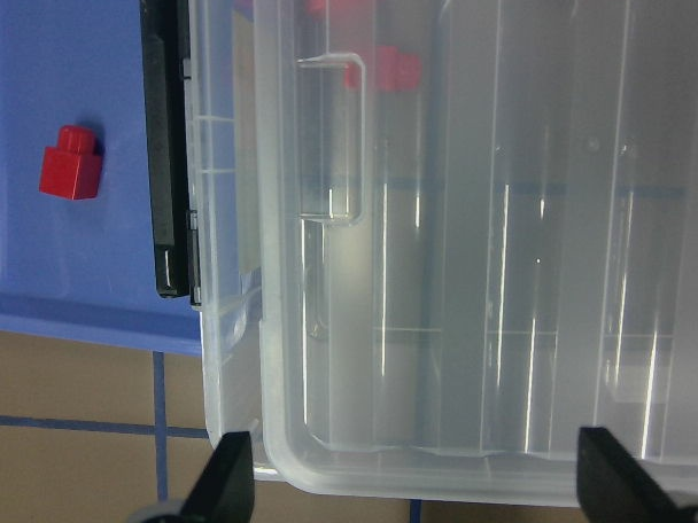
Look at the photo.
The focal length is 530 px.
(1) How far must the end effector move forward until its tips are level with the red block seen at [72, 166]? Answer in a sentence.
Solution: Counting only the direction the gripper points, the red block seen at [72, 166] is ahead of the jaw tips by 27.7 cm.
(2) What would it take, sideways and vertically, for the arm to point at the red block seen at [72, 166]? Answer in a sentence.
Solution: Aligning the claw with the red block seen at [72, 166] in the end effector's frame takes 25.3 cm to the left and 9.3 cm up.
